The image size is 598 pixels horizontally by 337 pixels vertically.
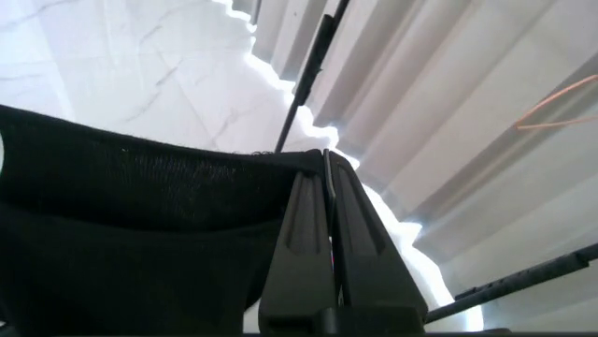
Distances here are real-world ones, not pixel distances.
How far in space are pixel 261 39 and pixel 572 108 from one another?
1522mm

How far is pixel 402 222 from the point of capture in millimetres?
1319

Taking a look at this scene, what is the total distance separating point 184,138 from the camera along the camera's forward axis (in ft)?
4.23

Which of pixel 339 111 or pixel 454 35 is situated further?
pixel 339 111

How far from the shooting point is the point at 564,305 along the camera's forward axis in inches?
35.77

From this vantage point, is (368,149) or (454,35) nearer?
(454,35)

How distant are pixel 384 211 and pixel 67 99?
4.568 ft

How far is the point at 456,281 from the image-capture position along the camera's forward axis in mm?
1168

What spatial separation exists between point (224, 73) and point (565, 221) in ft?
4.99

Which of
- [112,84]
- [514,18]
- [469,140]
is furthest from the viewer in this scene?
[112,84]

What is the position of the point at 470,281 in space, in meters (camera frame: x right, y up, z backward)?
(0.653, -0.426, -1.122)

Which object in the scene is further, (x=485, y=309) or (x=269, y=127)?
(x=269, y=127)

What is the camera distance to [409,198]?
1.25 metres

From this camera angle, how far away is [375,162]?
1.35 meters

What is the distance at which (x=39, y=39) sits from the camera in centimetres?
129.1

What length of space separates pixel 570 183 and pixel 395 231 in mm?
642

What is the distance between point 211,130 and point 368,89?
0.72 metres

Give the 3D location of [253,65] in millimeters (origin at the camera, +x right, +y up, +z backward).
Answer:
(-246, 577, -1701)

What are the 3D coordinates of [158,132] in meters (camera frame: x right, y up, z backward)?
(-0.585, 0.151, -1.265)

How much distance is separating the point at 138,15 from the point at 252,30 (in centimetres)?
64.8

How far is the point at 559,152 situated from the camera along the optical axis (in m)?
0.81

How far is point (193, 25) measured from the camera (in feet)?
5.75

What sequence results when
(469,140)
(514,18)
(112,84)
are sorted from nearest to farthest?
(514,18)
(469,140)
(112,84)
